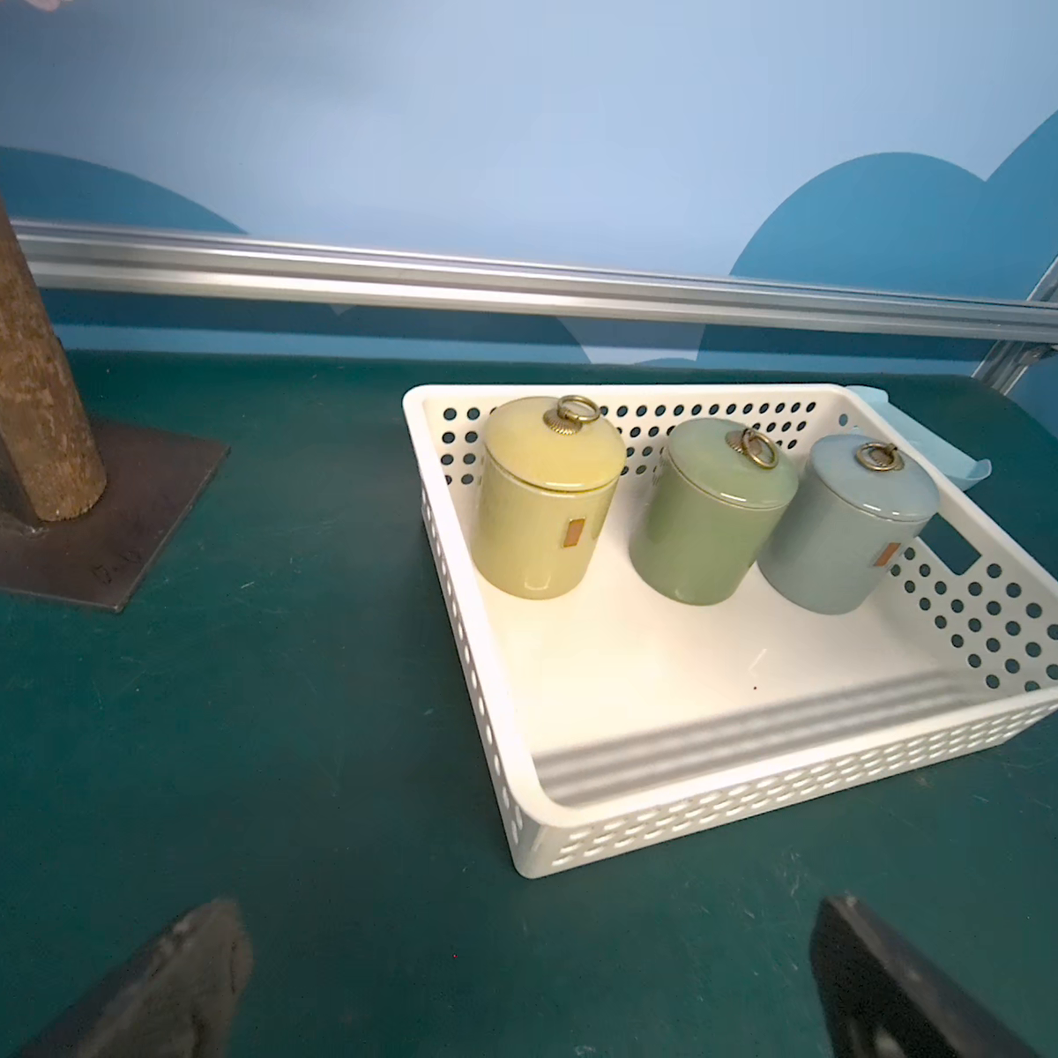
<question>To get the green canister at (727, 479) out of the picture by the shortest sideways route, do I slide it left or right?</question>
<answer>Right</answer>
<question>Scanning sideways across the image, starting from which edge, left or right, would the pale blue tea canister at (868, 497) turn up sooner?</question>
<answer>Right</answer>
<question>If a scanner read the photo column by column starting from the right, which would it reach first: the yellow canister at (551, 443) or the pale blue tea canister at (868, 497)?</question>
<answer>The pale blue tea canister</answer>
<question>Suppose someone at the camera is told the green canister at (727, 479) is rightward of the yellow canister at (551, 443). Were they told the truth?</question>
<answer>Yes</answer>
